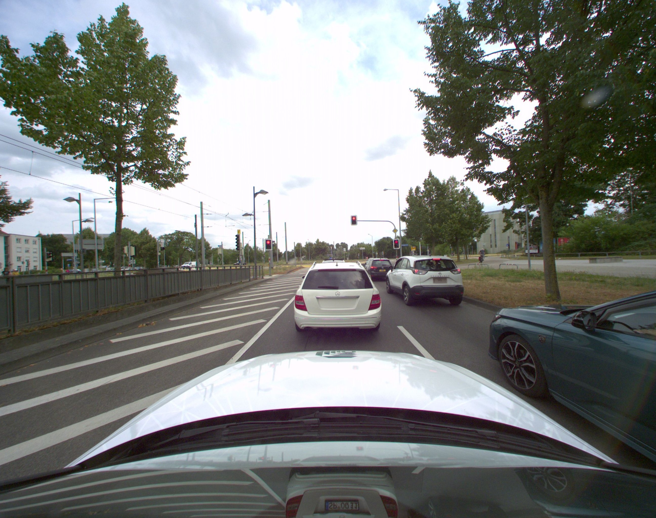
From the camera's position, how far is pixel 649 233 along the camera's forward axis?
33450mm

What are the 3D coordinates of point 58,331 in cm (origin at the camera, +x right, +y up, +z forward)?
(-508, -136, 455)

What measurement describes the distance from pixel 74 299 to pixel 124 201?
3.12 metres

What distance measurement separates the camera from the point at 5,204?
21.3m

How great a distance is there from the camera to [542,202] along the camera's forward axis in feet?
22.0

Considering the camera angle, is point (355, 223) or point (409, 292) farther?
point (355, 223)

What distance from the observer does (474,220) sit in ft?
118

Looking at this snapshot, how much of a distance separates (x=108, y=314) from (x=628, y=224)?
6204 centimetres

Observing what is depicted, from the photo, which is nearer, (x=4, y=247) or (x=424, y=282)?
(x=424, y=282)

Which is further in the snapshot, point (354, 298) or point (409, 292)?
point (409, 292)

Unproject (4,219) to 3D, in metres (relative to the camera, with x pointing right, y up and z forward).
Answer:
(-28.53, 3.28, 21.37)

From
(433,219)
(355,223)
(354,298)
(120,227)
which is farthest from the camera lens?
(433,219)

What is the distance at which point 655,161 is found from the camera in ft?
18.3

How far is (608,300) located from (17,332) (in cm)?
786

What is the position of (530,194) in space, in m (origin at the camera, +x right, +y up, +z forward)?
(5.70, 1.80, 7.07)

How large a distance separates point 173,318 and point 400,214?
91.3 feet

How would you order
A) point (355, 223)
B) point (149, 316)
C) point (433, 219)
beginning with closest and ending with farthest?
point (149, 316), point (355, 223), point (433, 219)

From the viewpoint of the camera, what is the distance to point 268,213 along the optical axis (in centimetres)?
3011

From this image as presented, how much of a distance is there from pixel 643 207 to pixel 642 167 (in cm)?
5612

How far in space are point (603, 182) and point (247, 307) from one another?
10.5m

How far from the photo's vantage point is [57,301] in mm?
4713

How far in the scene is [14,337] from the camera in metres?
3.94

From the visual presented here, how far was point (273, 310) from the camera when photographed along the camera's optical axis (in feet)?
23.9
